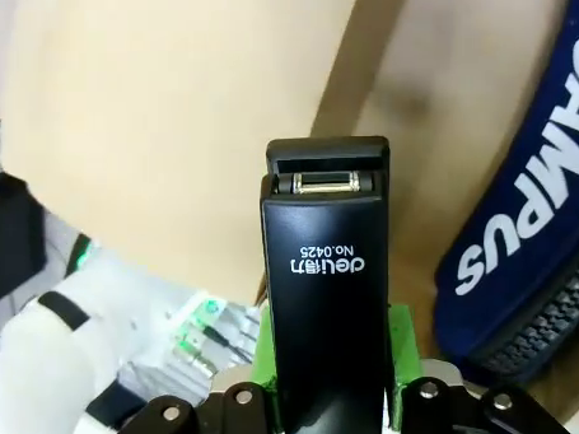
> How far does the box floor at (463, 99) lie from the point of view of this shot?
23.4 cm.
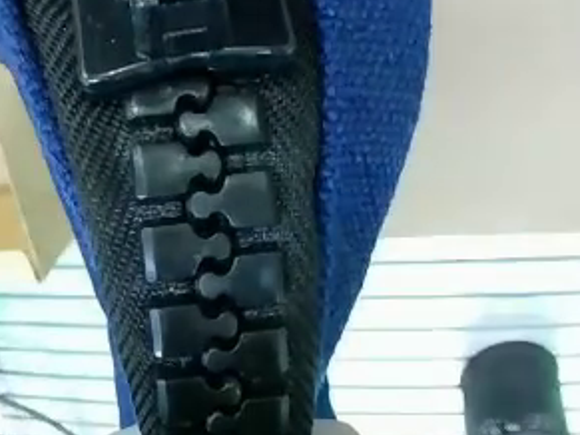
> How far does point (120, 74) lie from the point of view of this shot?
6.3 cm.
